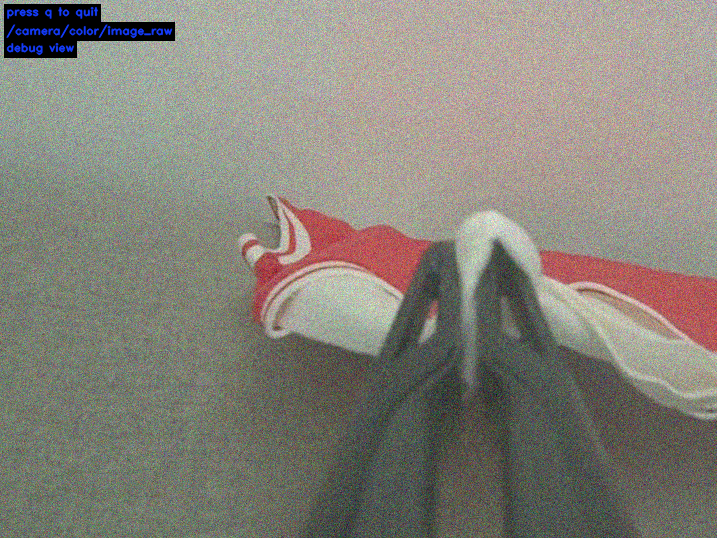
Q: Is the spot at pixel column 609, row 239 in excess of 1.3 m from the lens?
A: Nope.
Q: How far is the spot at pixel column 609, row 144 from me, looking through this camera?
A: 0.501 m.
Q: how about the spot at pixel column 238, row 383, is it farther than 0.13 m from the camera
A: Yep.
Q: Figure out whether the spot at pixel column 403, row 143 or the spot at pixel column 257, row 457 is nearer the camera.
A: The spot at pixel column 257, row 457.
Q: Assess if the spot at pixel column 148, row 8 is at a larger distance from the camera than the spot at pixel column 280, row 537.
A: Yep.
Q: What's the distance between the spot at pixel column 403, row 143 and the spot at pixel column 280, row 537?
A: 0.348 m.
